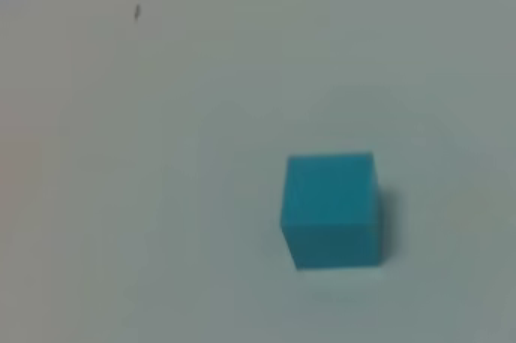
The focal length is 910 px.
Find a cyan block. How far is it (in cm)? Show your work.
Location: (332, 196)
Edges: (327, 156), (333, 267)
Size in pixels = sqrt((333 - 327)^2 + (267 - 156)^2) = 111 px
Physical size: about 5.2 cm
Distance = focal length * physical size / size in pixels = 910 * 5.2 / 111 = 42.6 cm
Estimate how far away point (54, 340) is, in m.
0.43
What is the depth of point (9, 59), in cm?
56.6
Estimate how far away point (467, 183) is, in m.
0.46
